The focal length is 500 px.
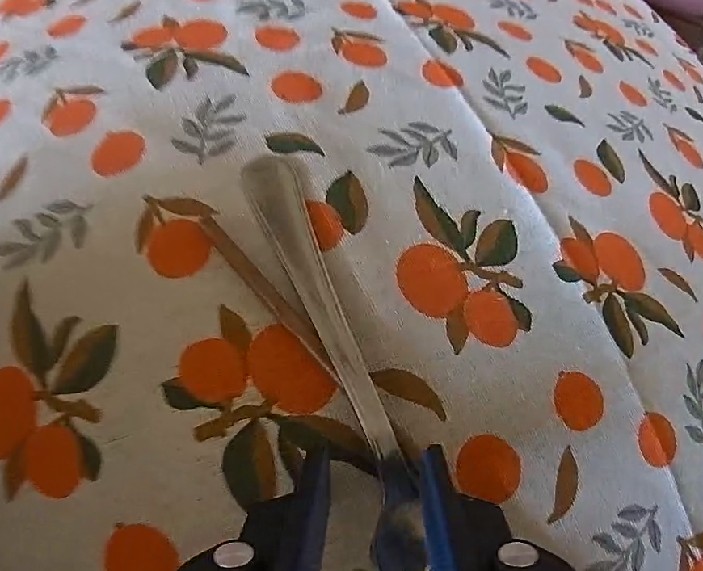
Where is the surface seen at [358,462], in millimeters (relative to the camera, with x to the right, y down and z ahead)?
(2, 47, 128)

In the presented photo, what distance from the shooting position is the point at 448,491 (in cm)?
9.4

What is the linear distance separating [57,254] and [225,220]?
5.7 centimetres

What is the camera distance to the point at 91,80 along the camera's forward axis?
0.179 metres

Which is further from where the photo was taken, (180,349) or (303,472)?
(180,349)

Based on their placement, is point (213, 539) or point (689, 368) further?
point (689, 368)

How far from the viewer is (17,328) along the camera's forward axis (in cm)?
12.7

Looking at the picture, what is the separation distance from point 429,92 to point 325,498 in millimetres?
172

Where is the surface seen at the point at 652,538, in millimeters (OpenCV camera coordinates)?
(101, 83, 128)

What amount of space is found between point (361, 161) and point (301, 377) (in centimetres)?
8.4

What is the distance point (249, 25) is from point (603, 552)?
0.257 m

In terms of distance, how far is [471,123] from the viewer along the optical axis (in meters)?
0.200

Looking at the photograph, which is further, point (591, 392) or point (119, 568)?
point (591, 392)

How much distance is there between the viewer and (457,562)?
0.072m

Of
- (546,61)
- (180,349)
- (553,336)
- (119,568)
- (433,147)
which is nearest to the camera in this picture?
(119,568)

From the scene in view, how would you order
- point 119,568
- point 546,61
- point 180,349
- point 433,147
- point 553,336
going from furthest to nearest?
point 546,61 > point 433,147 > point 553,336 > point 180,349 > point 119,568

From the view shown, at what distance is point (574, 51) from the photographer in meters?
0.258

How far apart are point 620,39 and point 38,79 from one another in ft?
1.173

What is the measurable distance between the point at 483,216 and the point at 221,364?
0.105 meters

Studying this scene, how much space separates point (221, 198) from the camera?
0.525ft

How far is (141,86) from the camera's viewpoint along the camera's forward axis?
18.0 cm

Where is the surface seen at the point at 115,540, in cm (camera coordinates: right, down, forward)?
(-6.3, 6.4, 10.6)

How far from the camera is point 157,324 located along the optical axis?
0.136m
